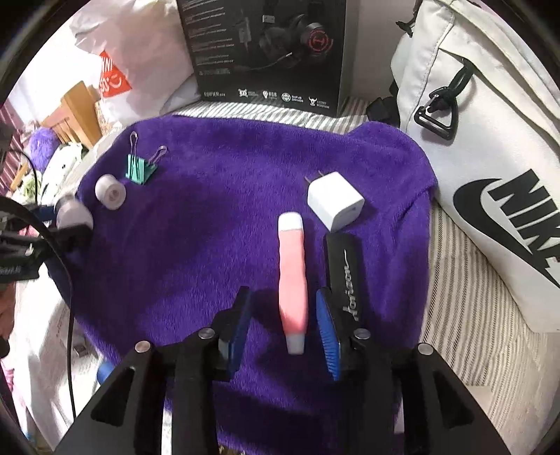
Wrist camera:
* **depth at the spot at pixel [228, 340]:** 7.3 cm
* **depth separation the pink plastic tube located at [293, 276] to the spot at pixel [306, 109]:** 11.1 cm
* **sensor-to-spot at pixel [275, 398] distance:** 9.9 cm
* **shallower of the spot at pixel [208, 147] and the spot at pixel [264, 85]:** the spot at pixel [208, 147]
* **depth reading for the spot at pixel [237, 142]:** 18.1 cm
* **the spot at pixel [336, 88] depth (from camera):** 19.3 cm
